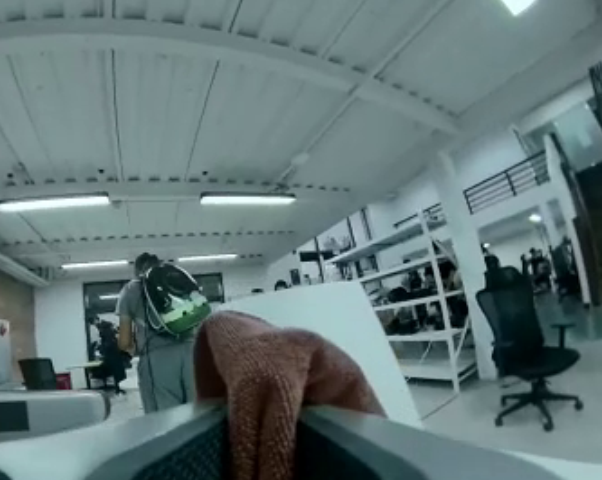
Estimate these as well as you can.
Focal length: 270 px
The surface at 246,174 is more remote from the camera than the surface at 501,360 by 166 centimetres.
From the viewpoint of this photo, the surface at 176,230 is 431 centimetres away.
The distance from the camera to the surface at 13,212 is 243 centimetres.
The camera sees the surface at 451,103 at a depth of 264 centimetres.
